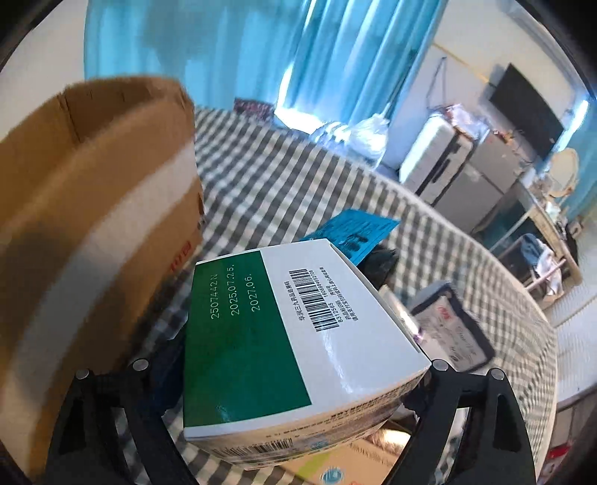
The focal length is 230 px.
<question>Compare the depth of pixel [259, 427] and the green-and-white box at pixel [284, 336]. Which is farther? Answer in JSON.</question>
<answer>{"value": "green-and-white box at pixel [284, 336]"}</answer>
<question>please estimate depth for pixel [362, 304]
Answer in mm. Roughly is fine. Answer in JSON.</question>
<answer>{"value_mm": 88}</answer>
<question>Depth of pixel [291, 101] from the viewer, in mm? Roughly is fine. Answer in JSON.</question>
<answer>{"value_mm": 1633}</answer>
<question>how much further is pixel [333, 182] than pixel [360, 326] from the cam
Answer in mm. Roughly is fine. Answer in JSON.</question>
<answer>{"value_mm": 185}</answer>
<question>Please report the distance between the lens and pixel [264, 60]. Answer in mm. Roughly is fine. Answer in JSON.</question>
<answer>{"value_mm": 1136}</answer>
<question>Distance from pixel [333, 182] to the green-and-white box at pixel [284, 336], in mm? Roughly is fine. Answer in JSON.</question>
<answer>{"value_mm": 226}</answer>
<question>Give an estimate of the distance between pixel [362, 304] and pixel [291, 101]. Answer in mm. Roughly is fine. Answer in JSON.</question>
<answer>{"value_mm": 2037}</answer>
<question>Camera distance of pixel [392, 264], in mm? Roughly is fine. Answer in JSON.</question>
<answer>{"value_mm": 184}</answer>
